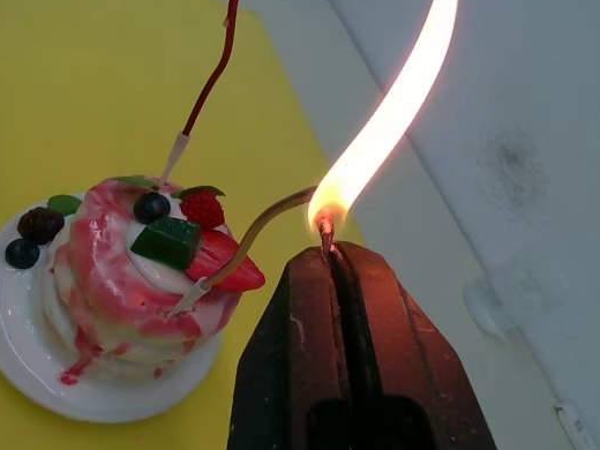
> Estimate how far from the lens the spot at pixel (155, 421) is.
approx. 22.4 centimetres
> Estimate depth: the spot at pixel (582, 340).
approx. 54.6 centimetres
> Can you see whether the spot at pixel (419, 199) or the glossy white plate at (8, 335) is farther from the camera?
the spot at pixel (419, 199)
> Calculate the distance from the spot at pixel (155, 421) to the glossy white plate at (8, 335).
approx. 8.1 centimetres
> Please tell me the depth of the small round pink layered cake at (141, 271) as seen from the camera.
approx. 17.6 centimetres
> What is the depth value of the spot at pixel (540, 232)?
approx. 58.1 centimetres
